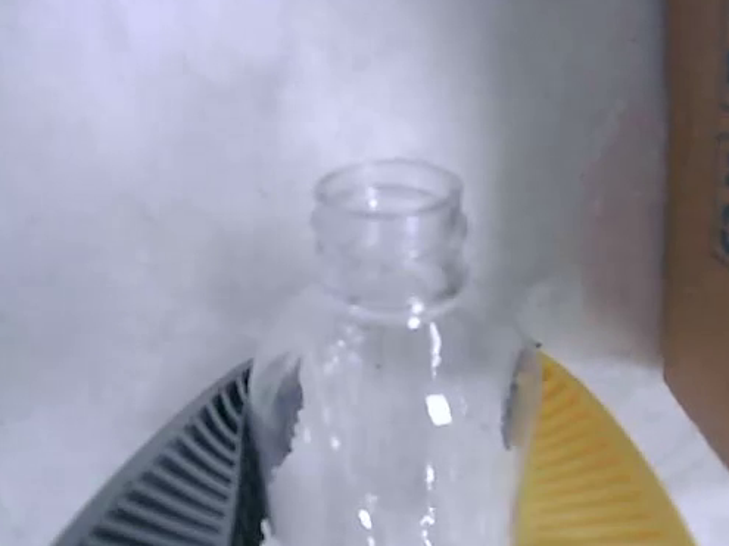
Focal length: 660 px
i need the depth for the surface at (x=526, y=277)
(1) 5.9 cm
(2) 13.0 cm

(2) 13.0 cm

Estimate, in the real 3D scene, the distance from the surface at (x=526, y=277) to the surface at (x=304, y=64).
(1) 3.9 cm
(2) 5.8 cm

(2) 5.8 cm

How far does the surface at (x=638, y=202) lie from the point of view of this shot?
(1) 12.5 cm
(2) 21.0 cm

(1) 12.5 cm

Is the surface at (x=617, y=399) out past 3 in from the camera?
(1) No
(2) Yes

(2) Yes

